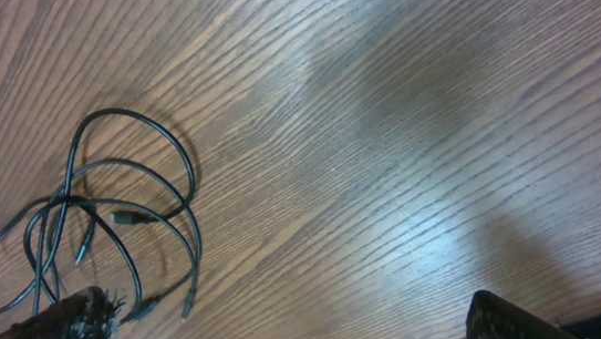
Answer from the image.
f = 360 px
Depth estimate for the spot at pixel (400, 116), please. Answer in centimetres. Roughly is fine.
~26 centimetres

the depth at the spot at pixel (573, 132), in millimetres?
~245 millimetres

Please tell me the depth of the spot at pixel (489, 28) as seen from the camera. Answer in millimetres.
~230 millimetres

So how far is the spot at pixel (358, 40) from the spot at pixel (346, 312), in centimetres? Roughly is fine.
~25 centimetres

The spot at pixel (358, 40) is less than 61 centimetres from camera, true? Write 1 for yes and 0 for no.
1

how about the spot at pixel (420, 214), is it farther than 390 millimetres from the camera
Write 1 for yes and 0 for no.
0

